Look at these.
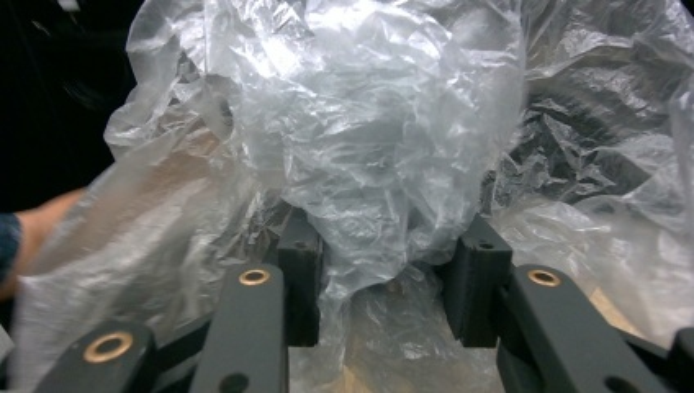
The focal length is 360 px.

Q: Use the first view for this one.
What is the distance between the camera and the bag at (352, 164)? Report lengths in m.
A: The bag at (352, 164) sits about 0.088 m away.
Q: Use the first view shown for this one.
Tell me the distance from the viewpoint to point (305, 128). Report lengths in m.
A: Depth: 0.090 m.
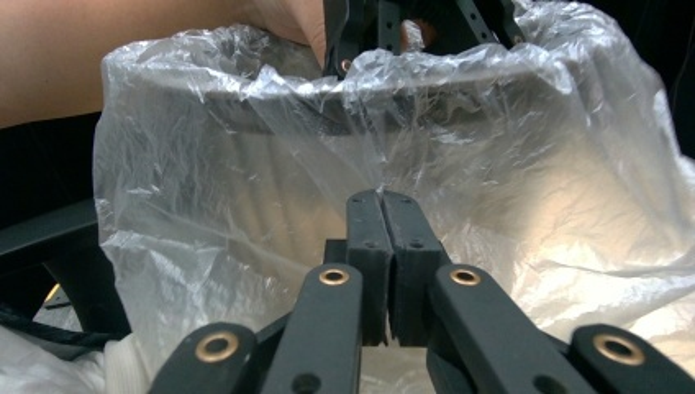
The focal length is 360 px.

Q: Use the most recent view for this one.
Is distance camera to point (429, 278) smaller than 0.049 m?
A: no
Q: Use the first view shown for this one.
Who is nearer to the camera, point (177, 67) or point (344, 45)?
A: Point (344, 45) is nearer.
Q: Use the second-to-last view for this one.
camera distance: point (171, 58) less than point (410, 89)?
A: no
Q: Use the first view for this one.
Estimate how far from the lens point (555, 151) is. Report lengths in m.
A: 0.161 m, roughly.
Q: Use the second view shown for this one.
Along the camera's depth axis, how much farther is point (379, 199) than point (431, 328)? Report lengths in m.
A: 0.034 m, approximately.
